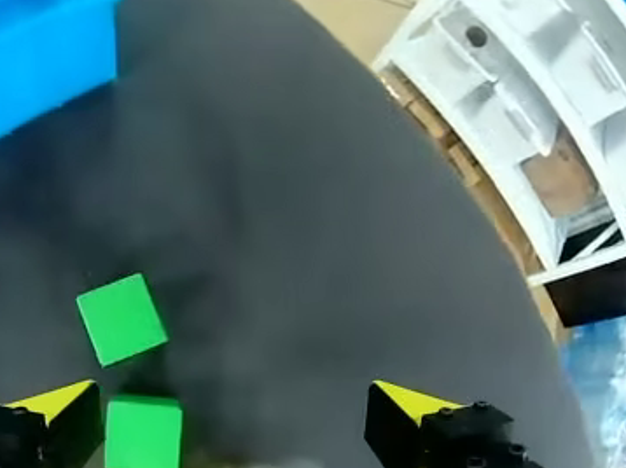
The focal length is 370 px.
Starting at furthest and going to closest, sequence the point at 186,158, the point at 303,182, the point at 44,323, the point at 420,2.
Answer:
the point at 420,2
the point at 303,182
the point at 186,158
the point at 44,323

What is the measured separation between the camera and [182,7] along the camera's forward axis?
217 mm

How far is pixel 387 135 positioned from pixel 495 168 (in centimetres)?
121.3

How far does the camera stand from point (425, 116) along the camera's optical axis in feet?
4.418

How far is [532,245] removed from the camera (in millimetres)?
1341

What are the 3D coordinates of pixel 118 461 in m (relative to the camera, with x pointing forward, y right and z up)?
(0.103, -0.069, -0.084)

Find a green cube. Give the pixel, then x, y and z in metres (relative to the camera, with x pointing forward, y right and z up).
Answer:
[144, 432], at (0.111, -0.059, -0.073)

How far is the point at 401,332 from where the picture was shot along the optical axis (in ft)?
0.645

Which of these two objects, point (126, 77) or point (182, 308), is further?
point (126, 77)

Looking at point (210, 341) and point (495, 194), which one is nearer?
point (210, 341)

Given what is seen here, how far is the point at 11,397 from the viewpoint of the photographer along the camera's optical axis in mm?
113

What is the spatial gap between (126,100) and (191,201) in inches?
2.92

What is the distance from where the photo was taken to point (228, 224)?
0.588 ft

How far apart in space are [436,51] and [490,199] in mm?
598

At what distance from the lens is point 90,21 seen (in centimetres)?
13.2

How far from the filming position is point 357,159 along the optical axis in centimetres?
22.3

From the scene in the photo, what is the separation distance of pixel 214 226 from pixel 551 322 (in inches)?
62.88

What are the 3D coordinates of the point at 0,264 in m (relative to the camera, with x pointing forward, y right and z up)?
(0.129, -0.146, -0.012)
